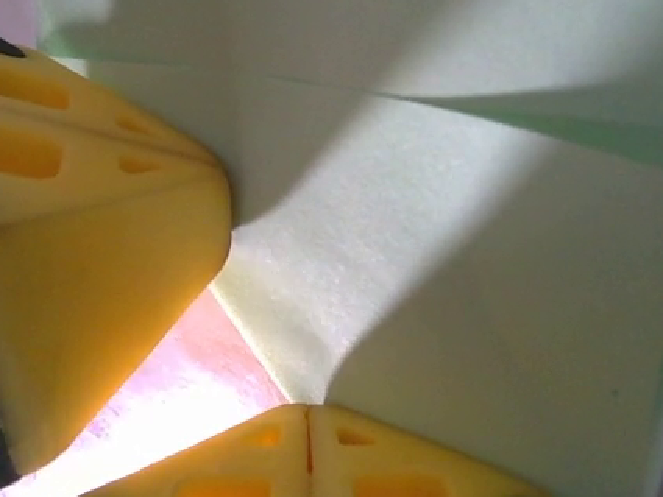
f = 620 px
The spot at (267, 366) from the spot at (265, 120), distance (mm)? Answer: Around 40 millimetres, point to point.
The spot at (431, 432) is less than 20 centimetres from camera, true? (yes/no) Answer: yes
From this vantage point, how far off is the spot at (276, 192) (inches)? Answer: 3 inches or so.
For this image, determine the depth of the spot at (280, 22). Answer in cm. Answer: Approximately 7 centimetres.
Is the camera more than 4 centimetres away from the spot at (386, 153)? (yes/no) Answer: yes
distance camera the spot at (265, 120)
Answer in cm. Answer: It's 8 centimetres away.
